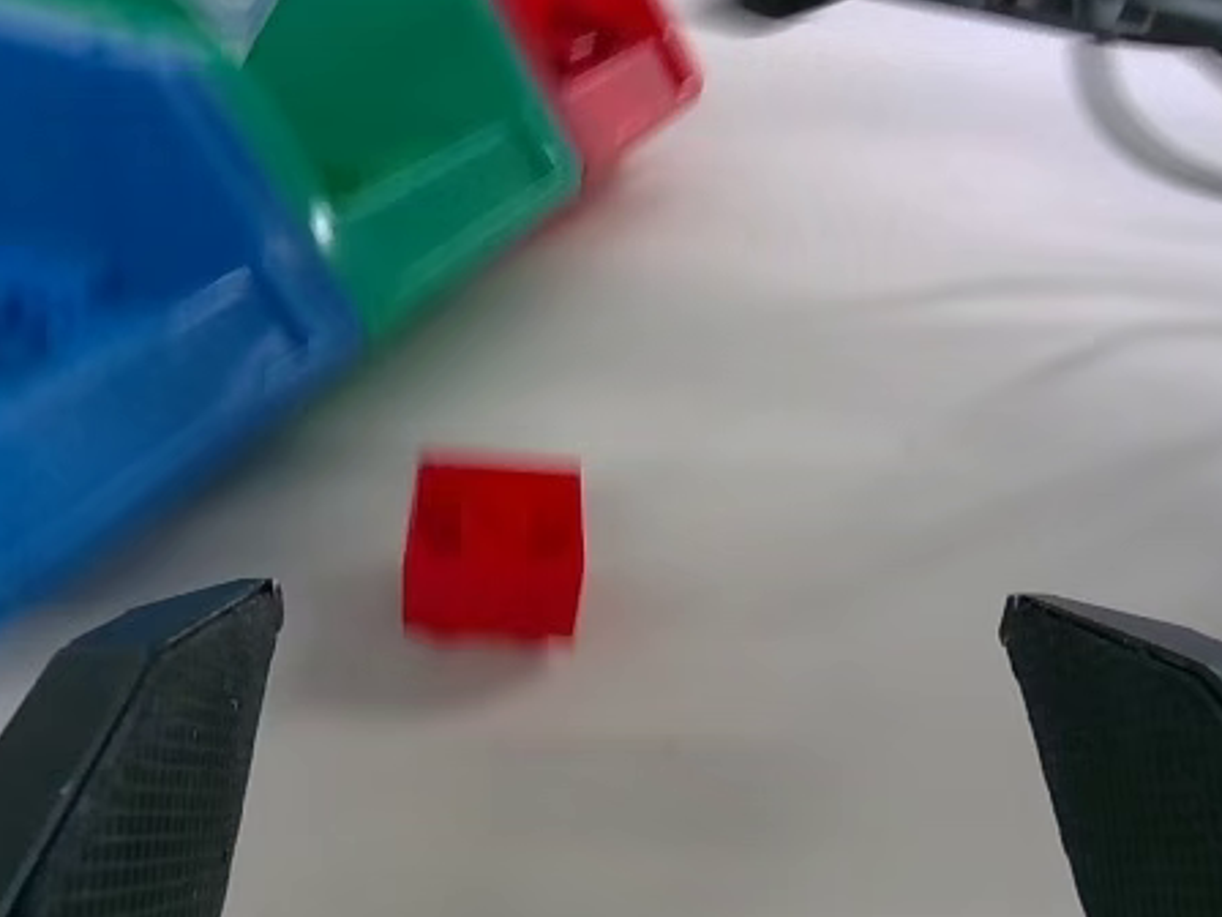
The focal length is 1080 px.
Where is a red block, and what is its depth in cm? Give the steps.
Pixel: (495, 536)
Edge pixels: (490, 636), (498, 461)
Span in pixels = √((498 - 490)² + (636 - 461)²) = 175 px
True span ≈ 3.3 cm
Depth = focal length · true span / span in pixels = 1080 · 3.3 / 175 = 20.4 cm
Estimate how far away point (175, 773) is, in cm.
7.6
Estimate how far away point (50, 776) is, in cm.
6.4
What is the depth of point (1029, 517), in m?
0.25
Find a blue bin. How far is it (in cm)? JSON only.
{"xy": [9, 290], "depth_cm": 22.4}
